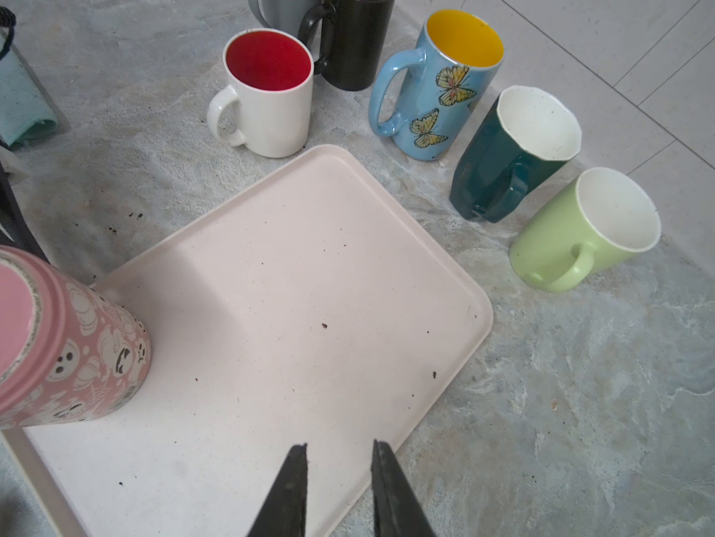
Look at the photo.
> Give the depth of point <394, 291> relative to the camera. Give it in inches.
12.4 in
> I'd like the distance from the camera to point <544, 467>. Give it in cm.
28.3 cm
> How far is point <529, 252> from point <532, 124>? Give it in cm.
11.9 cm
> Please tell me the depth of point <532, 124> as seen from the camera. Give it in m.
0.323 m
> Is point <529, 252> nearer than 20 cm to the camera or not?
no
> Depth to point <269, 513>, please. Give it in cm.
6.2 cm
